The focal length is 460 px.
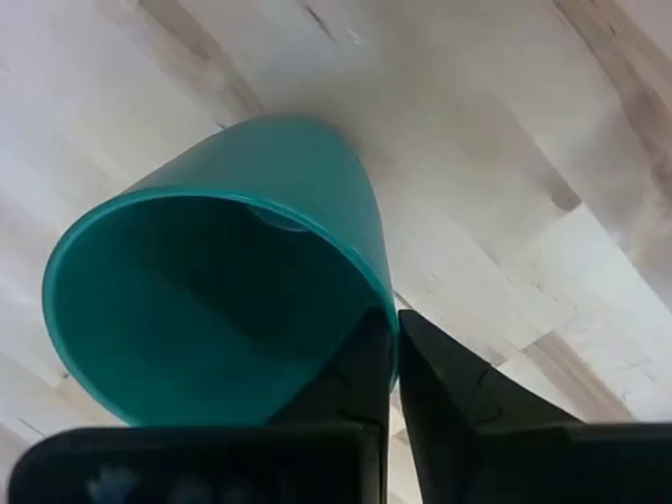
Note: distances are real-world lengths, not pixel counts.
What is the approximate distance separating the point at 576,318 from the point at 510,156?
3.32 inches

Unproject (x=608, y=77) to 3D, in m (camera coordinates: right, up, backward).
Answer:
(0.102, 0.065, -0.163)

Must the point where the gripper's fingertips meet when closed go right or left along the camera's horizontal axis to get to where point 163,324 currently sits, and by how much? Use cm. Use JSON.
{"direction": "left", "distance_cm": 6.6}

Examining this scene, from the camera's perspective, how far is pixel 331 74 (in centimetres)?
17.3

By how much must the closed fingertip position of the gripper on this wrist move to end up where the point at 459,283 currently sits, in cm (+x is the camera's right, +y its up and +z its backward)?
(4.0, 0.4, -9.4)

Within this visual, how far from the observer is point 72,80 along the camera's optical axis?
0.18m

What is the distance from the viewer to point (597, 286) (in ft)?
0.65

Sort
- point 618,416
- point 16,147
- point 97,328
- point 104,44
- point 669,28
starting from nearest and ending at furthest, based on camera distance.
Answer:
point 97,328
point 669,28
point 104,44
point 16,147
point 618,416

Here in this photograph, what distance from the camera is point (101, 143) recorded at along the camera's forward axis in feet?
0.63

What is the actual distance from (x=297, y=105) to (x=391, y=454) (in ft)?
0.62

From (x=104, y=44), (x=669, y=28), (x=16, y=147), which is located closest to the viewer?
(x=669, y=28)

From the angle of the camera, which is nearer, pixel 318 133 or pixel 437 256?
pixel 318 133

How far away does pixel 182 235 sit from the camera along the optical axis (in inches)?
5.95

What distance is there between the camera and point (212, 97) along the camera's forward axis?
18.1 cm

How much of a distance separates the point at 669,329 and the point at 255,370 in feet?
0.62

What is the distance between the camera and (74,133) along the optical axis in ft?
0.63

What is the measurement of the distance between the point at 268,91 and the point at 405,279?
98 millimetres

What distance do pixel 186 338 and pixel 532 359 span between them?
0.530 ft

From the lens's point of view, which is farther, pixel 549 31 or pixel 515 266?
pixel 515 266

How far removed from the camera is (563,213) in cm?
18.5

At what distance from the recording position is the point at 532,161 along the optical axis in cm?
17.8

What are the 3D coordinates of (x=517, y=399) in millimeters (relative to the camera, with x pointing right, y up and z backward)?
(26, -21, -64)

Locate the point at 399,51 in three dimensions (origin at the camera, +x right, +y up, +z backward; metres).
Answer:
(0.024, 0.075, -0.168)

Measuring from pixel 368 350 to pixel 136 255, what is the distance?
0.08 m

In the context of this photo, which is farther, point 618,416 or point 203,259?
point 618,416

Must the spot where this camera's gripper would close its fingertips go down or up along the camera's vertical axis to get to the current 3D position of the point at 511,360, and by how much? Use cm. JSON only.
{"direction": "down", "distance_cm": 3.5}

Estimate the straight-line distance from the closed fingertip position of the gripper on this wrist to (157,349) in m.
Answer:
0.07
